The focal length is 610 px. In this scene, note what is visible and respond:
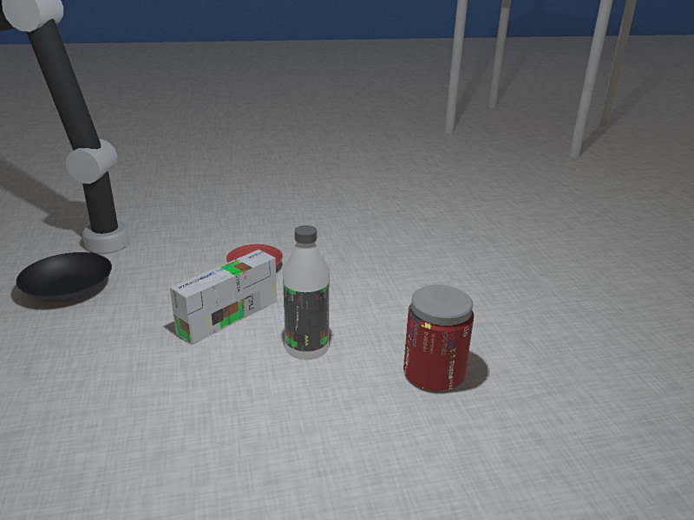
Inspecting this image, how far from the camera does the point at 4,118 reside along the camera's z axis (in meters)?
1.902

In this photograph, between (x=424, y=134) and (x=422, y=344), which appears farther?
(x=424, y=134)

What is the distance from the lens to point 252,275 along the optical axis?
939 mm

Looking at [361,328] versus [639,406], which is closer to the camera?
[639,406]

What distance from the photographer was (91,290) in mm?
982

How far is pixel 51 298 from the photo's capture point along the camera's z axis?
0.951 meters

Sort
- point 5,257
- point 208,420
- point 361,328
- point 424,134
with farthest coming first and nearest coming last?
point 424,134 > point 5,257 > point 361,328 > point 208,420

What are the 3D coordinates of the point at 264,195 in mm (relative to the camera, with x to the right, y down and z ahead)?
(-191, -149, 1401)

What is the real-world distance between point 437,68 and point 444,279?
6.209 feet

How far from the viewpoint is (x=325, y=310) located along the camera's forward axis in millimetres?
849

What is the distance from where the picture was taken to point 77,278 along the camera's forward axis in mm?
1048

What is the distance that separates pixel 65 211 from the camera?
1298 millimetres

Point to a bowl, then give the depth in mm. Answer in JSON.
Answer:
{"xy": [64, 276], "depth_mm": 1052}

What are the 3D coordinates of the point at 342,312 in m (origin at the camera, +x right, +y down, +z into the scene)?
(-0.008, 0.085, 0.981)

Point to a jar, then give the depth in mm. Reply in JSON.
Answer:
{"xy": [438, 337], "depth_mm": 769}

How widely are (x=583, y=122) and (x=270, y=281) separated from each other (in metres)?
1.090

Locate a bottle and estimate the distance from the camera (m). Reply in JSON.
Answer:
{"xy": [306, 297], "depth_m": 0.821}

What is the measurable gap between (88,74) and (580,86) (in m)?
2.018

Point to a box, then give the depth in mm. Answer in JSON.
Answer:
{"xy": [223, 295], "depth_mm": 909}

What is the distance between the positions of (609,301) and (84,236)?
3.107 feet

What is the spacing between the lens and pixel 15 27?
3.140ft
